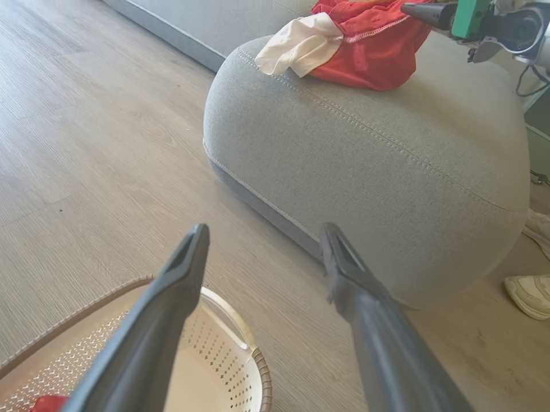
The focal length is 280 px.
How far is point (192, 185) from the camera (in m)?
0.696
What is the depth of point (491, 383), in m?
0.549
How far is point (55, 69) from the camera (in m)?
0.868
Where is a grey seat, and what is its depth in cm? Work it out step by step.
Position in the image: (366, 160)
Edges: (223, 63), (524, 224)
Span in the image = √((524 − 223)² + (224 − 63)²) = 341 px
Actual span ≈ 53.1 cm
Depth = focal length × actual span / span in the image = 280 × 53.1 / 341 = 43.6 cm
